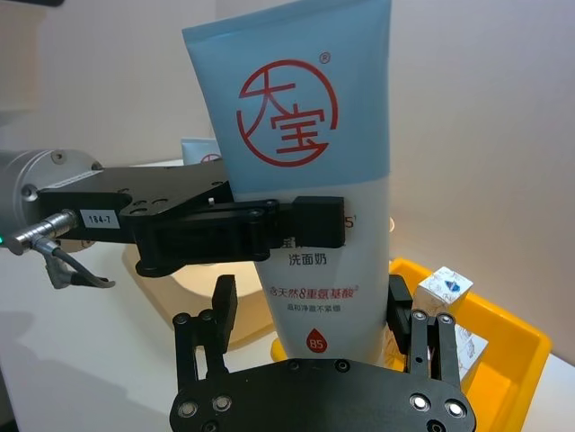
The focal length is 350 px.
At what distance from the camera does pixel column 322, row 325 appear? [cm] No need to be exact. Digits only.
15
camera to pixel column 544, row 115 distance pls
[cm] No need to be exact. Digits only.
39
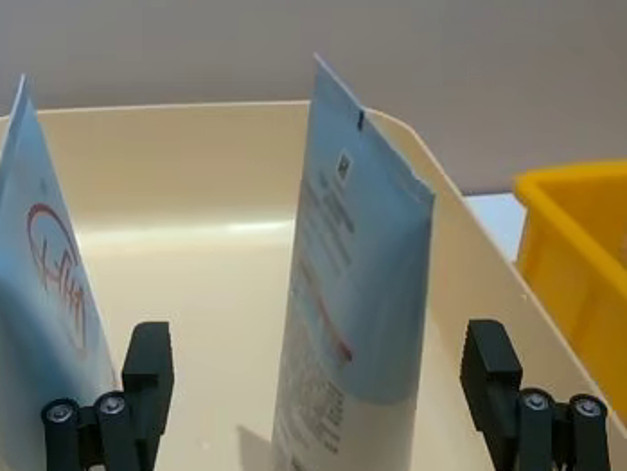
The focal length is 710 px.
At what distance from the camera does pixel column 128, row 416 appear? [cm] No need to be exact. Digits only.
15
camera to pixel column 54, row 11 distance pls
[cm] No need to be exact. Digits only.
36
